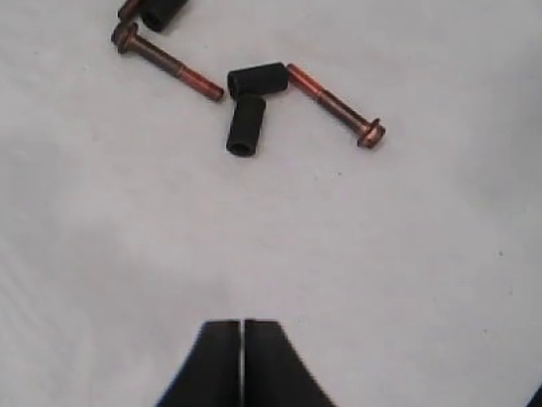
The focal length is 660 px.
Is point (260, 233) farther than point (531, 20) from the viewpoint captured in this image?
No

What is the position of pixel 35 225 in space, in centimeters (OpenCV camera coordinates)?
(-12.4, 1.2, 34.2)

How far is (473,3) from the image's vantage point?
18.43 inches

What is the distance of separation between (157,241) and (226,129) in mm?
82

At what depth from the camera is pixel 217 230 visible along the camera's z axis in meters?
0.36

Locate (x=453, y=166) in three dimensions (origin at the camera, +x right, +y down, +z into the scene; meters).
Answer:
(0.111, -0.023, 0.413)

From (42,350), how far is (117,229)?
0.07 m

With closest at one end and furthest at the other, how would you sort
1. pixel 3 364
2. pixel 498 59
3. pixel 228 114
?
pixel 3 364 < pixel 228 114 < pixel 498 59

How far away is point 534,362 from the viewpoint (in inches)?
14.79

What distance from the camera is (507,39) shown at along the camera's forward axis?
0.46 meters

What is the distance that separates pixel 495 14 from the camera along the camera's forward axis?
1.538 ft

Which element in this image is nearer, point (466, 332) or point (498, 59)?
point (466, 332)

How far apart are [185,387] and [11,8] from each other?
14.12 inches

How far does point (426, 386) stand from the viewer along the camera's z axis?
1.169 feet

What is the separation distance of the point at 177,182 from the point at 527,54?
26.1 centimetres

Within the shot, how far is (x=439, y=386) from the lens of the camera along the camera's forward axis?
14.09 inches

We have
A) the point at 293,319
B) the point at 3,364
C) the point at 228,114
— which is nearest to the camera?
the point at 3,364

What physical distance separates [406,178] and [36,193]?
0.21m

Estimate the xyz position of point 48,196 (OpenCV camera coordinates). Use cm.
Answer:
(-11.9, -0.4, 35.0)

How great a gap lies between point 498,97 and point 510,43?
4.7cm

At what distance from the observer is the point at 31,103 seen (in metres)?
0.37

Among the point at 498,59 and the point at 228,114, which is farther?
the point at 498,59

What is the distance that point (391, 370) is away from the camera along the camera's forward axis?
356mm
